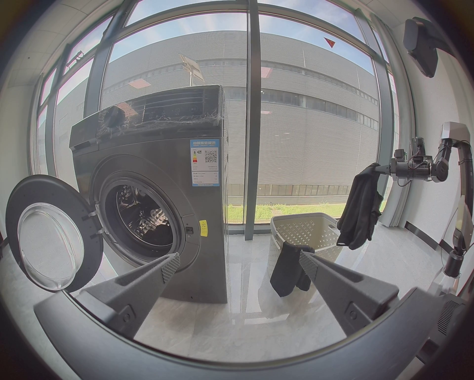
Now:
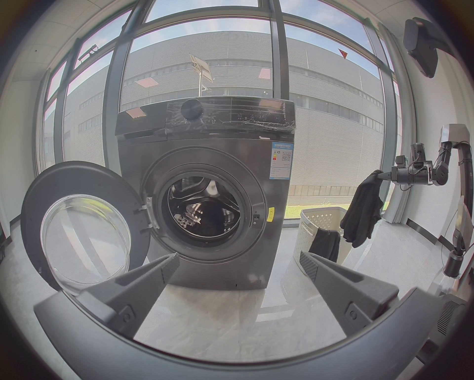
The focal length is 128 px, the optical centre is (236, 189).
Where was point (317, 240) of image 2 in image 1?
[284, 255]
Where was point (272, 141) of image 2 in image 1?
[190, 139]
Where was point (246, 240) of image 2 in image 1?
[186, 254]
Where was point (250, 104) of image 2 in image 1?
[163, 99]
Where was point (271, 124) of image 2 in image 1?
[185, 118]
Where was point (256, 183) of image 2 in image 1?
[180, 191]
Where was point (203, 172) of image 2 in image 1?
[128, 180]
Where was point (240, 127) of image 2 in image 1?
[152, 127]
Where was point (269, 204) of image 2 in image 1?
[199, 217]
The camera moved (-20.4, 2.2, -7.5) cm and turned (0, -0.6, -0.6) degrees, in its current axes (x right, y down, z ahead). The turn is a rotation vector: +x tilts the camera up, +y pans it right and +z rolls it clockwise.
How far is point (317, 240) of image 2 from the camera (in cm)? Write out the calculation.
Match in image 1: (284, 255)
Lens distortion: too large to triangulate
Estimated depth ≈ 53.6 cm
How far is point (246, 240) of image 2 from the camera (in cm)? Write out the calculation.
Match in image 1: (186, 254)
Lens distortion: too large to triangulate
Estimated depth ≈ 46.1 cm
